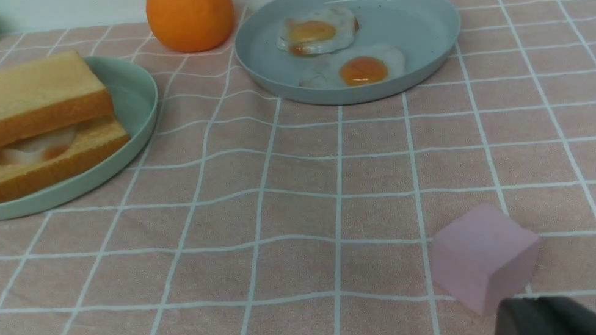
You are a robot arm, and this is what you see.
open gripper how much for the pink cube? Use centimetres. No need to be exact. Tell me briefly.
Answer: Looks like 5 cm.
